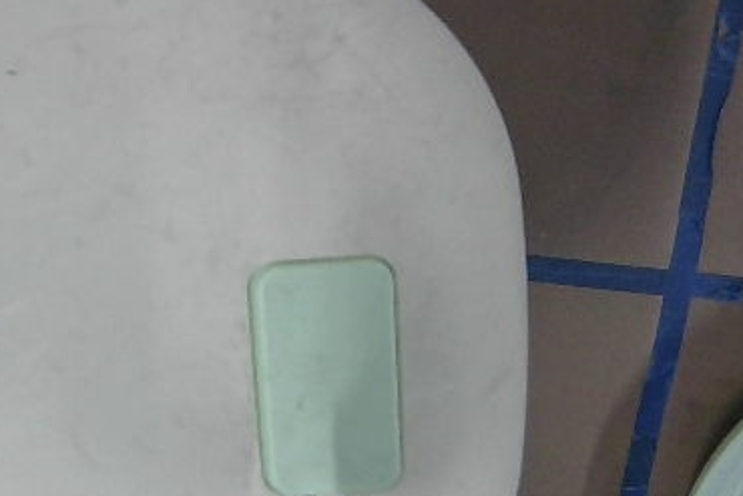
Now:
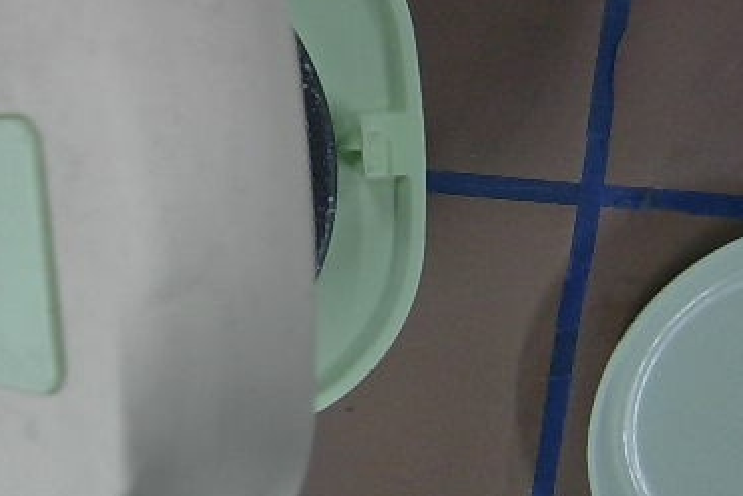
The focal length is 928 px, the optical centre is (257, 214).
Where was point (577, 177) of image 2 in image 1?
[664, 263]
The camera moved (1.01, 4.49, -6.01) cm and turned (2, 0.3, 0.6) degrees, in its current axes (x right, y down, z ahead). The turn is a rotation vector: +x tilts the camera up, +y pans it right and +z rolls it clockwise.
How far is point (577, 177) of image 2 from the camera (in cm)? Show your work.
Match in image 1: (664, 263)
Lens distortion: small
Without the rotation = (664, 263) rotated by (-2, -0.3, -0.6) degrees = (660, 291)
Shift in y = 291 - 177 = 114 px
Pixels from centre = 291 - 214 = 77 px
Depth = (focal length * move down - pixels from centre * move ahead) / shift = (928 * 4.49 - 77 * (-6.01)) / 114 = (4166.72 - (-462.77)) / 114 = 4629.49 / 114 = 40.6 cm
